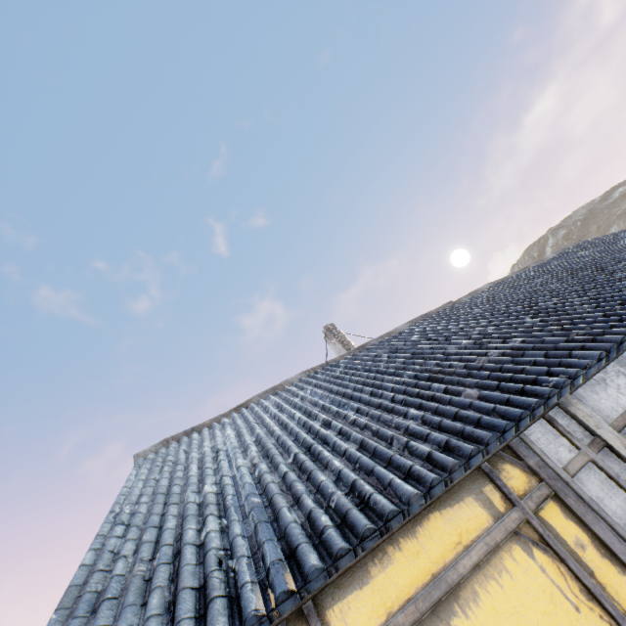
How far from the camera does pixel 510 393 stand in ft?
9.30

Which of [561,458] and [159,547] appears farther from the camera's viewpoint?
[561,458]

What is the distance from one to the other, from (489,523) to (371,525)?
4.07ft

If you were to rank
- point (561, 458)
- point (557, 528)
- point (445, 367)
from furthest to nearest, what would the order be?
point (445, 367), point (561, 458), point (557, 528)

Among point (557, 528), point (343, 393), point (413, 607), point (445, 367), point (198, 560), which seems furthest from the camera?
point (343, 393)

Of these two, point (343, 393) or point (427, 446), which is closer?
point (427, 446)

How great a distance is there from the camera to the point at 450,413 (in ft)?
9.30

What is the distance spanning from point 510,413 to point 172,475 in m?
4.03

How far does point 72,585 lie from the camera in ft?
8.21

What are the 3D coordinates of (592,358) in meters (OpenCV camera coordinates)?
(2.53, 0.41, 2.84)

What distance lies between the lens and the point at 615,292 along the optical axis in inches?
166

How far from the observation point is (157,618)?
1.84 meters

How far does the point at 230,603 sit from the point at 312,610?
0.64 m

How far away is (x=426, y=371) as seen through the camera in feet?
13.6

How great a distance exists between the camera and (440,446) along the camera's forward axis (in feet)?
8.07

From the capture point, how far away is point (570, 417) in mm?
3086

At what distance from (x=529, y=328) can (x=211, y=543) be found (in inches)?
175

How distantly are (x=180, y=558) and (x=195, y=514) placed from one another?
565mm

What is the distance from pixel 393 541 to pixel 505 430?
119 centimetres

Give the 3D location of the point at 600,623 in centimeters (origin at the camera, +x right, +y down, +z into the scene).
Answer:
(193, 208, 210)

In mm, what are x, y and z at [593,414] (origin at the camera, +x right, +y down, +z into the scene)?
(2726, 985, 3045)

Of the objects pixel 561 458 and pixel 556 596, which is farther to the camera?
pixel 561 458

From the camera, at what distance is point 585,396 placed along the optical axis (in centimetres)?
325
